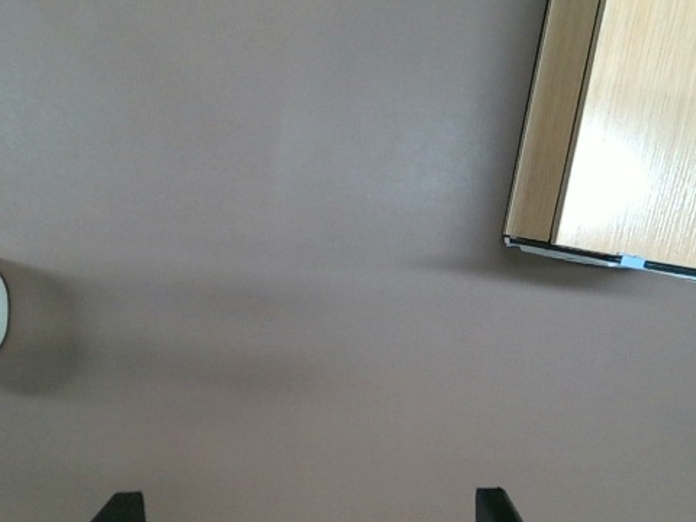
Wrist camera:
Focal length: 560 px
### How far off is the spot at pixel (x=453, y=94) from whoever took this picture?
It's roughly 0.589 meters from the lens.

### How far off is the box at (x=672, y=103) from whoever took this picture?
It's roughly 0.430 meters from the lens.

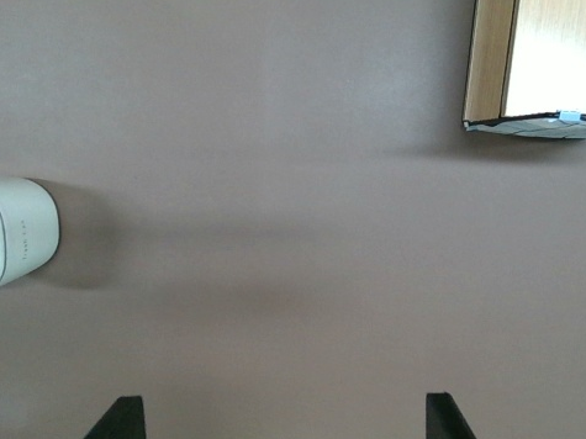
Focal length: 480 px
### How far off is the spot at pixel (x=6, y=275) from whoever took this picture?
It's roughly 0.561 meters from the lens.

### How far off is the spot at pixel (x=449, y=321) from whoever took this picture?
It's roughly 0.626 meters from the lens.

